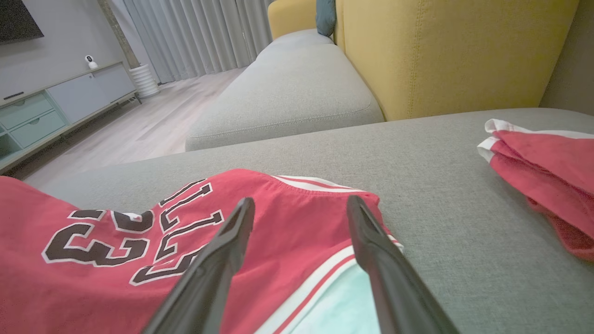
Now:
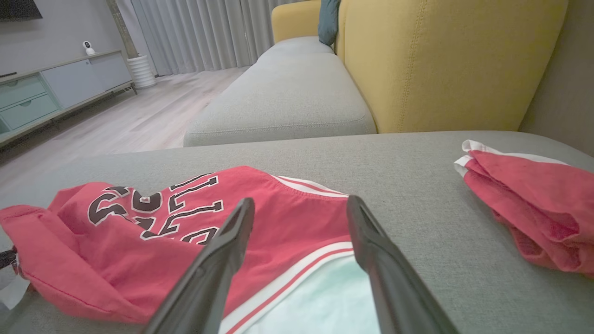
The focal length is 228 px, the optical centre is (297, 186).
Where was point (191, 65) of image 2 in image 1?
[193, 70]
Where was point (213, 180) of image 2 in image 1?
[206, 188]
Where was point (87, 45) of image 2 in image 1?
[89, 59]
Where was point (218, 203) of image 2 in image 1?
[217, 214]
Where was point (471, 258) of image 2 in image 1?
[508, 257]
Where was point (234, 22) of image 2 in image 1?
[231, 23]
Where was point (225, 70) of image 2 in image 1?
[226, 72]
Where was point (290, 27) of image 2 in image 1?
[287, 22]
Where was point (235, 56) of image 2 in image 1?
[235, 57]
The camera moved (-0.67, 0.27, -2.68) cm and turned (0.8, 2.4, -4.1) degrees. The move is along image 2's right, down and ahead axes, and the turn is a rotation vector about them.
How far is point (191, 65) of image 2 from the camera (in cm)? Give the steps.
In image 1: (193, 70)
Lens distortion: small
Without the rotation = (193, 70) rotated by (-0.8, -2.4, 4.1) degrees = (191, 64)
Shift in y = 64 - 65 = -1 px, too small to triangulate
Depth by eye ≈ 357.6 cm
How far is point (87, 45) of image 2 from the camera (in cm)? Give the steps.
In image 1: (89, 59)
Lens distortion: too large to triangulate
Depth by eye ≈ 240.0 cm
